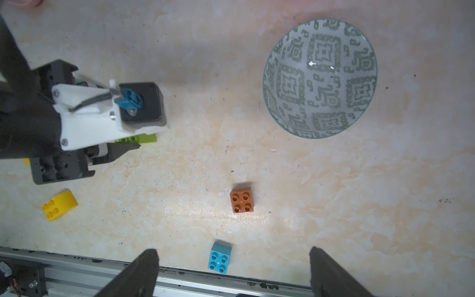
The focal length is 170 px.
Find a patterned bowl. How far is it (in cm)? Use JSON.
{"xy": [320, 77], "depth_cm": 21.0}
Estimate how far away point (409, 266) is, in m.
0.23
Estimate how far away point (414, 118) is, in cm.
21.1
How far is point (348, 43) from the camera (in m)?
0.18
